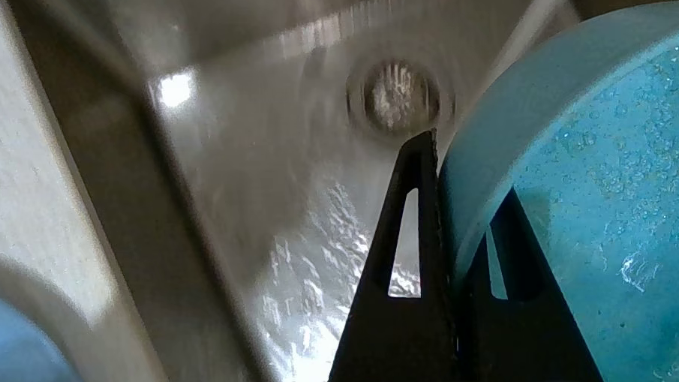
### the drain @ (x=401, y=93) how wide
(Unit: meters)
about 0.088 m

